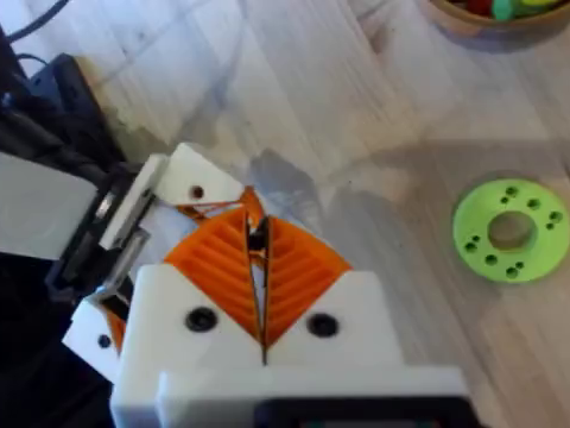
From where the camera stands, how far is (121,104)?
0.47m

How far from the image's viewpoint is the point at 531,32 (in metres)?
0.37

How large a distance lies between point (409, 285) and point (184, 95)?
0.30 metres

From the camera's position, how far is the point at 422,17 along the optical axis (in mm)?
391

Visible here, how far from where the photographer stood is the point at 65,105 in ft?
1.58

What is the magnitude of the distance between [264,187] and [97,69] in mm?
235

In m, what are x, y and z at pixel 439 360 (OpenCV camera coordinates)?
(0.149, 0.142, 0.433)

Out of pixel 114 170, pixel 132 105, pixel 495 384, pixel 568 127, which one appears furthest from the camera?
pixel 132 105

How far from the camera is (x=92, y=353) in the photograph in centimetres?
30.1

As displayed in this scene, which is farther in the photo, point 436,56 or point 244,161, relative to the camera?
point 244,161

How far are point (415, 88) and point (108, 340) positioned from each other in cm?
33.2

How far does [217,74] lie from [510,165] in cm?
28.8

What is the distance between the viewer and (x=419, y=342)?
17.12 inches

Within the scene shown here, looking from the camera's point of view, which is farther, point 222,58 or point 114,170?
point 222,58

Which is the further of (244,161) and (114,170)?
(244,161)

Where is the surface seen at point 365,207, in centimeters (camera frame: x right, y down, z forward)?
(7.7, -0.6, 42.8)

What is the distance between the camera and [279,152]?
1.443ft

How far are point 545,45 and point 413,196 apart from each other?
16.1 centimetres

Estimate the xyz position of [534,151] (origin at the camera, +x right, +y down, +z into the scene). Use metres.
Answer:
(0.213, -0.054, 0.386)

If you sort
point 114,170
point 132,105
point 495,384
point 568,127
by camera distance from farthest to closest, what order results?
point 132,105 → point 495,384 → point 568,127 → point 114,170

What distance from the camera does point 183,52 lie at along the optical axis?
0.45m

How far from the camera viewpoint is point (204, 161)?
27.3 cm

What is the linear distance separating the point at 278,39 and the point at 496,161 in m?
0.23
